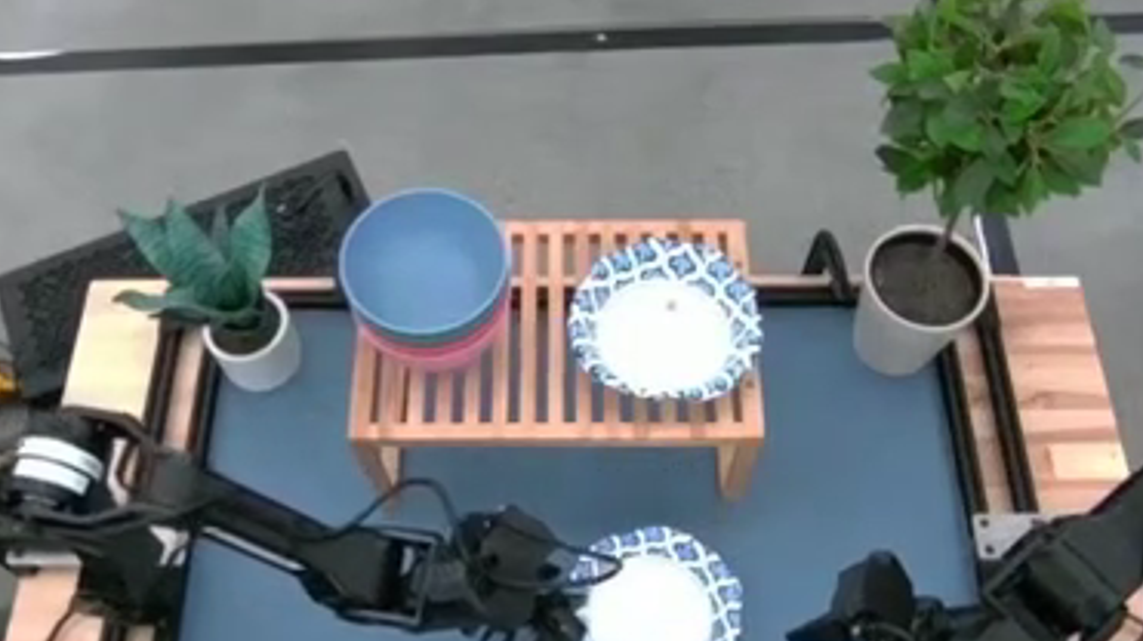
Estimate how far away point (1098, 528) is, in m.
0.68
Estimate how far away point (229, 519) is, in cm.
71.2
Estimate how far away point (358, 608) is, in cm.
79.9
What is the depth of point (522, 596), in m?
0.81
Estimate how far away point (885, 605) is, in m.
0.74
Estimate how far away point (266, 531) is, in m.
0.74
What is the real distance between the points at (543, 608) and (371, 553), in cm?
18.5
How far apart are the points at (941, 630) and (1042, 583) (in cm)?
8.5
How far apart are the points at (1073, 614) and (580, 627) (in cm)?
39.7
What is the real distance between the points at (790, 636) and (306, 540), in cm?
41.8
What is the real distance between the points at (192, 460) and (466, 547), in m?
0.33
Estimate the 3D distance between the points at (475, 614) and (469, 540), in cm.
18.0
